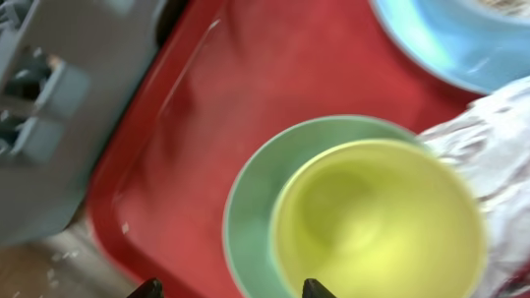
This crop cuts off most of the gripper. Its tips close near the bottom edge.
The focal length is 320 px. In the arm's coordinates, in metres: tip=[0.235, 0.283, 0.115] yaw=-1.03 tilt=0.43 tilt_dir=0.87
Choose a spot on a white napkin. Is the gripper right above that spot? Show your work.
White napkin: pixel (492, 143)
Spot straight below the gripper: (255, 233)
Offset right in the picture ≈ 0.126 m
Offset up in the picture ≈ 0.052 m
Picture right, in the arm's axes = (cos(yaw), sin(yaw)) = (cos(-1.03), sin(-1.03)) = (0.515, -0.857)
Picture up, in the arm's axes = (-sin(yaw), cos(yaw)) = (0.857, 0.515)
Move = offset right × picture right + offset up × picture up = 0.126 × (0.515, -0.857) + 0.052 × (0.857, 0.515) = (0.109, -0.081) m
Goal = tip + move = (0.235, 0.283) + (0.109, -0.081) = (0.344, 0.202) m
Length of the move = √(0.109² + (-0.081)²) = 0.136 m
Lined up (within 0.02 m)? 0.136 ≥ 0.02, so no
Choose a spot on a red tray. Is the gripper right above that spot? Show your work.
Red tray: pixel (268, 64)
Spot straight below the gripper: (255, 233)
Offset right in the picture ≈ 0.006 m
Offset up in the picture ≈ 0.106 m
Picture right, in the arm's axes = (cos(yaw), sin(yaw)) = (cos(-1.03), sin(-1.03)) = (0.515, -0.857)
Picture up, in the arm's axes = (-sin(yaw), cos(yaw)) = (0.857, 0.515)
Move = offset right × picture right + offset up × picture up = 0.006 × (0.515, -0.857) + 0.106 × (0.857, 0.515) = (0.094, 0.049) m
Goal = tip + move = (0.235, 0.283) + (0.094, 0.049) = (0.329, 0.332) m
Length of the move = √(0.094² + 0.049²) = 0.106 m
Lined up (within 0.02 m)? 0.106 ≥ 0.02, so no
